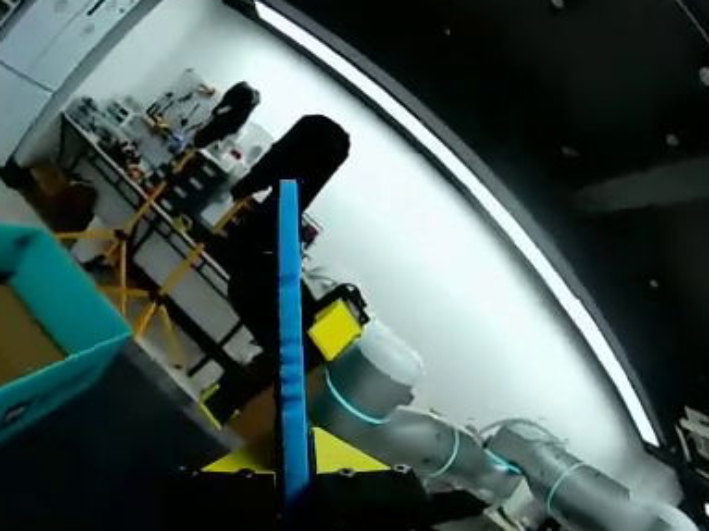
Operator: Checking: how far is the spot at column 387, row 61 from my camera right now?
Options: 288 cm | 127 cm | 191 cm
Robot: 288 cm
Operator: what is distance of the spot at column 454, row 265 to the camera
Options: 326 cm | 1319 cm | 162 cm | 655 cm
Robot: 326 cm
Operator: Need to know the nearer one: the spot at column 204, row 269 or the spot at column 561, row 63.
Options: the spot at column 561, row 63 | the spot at column 204, row 269
Robot: the spot at column 561, row 63
Operator: Please estimate how far the spot at column 561, row 63 lies from the spot at column 454, row 265.
Options: 186 cm | 31 cm | 56 cm | 102 cm
Robot: 186 cm
Operator: Which is nearer to us in this shot, the spot at column 482, row 13 or the spot at column 467, row 304?
Options: the spot at column 467, row 304 | the spot at column 482, row 13
Robot: the spot at column 482, row 13
